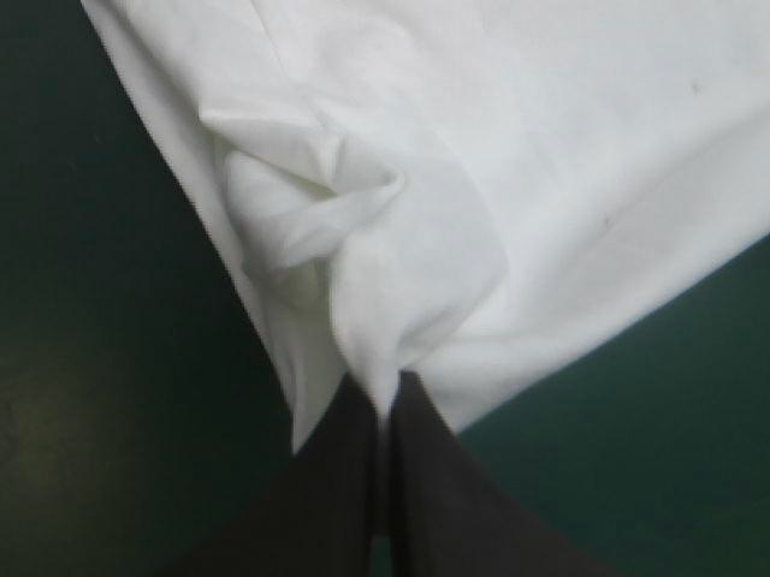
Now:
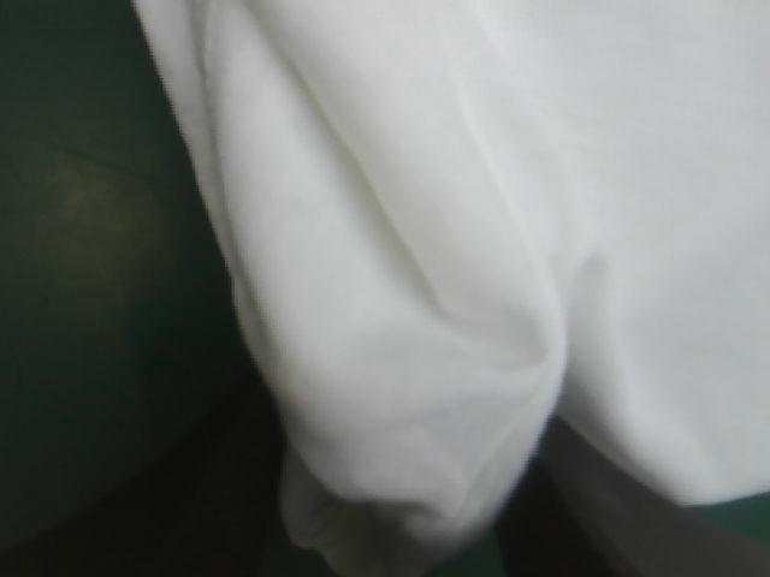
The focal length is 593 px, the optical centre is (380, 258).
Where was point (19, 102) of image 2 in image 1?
[179, 378]
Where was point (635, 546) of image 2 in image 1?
on the gripper
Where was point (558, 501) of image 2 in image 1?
on the gripper
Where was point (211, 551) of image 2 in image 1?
on the gripper
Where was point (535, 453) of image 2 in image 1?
on the gripper
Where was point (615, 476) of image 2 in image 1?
on the gripper
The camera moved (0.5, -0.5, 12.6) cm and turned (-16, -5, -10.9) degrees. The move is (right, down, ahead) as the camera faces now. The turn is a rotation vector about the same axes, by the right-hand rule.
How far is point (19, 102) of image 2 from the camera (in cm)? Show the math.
Match in image 1: (179, 378)
Lens distortion: small
Corrected for the turn = (179, 378) rotated by (16, 5, 10.9) degrees = (234, 177)
Parallax in x = 234 - 19 = 215 px
Pixels from centre = 234 - 380 = -146 px
Depth = (focal length · move right - pixels from centre · move ahead) / parallax = (593 · 0.5 - (-146) · 12.6) / 215 = (296.5 - (-1839.6)) / 215 = 2136.1 / 215 = 9.9 cm
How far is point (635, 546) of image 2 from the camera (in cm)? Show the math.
Match in image 1: it moves with the camera, so can't triangulate
Depth ≈ 6.3 cm
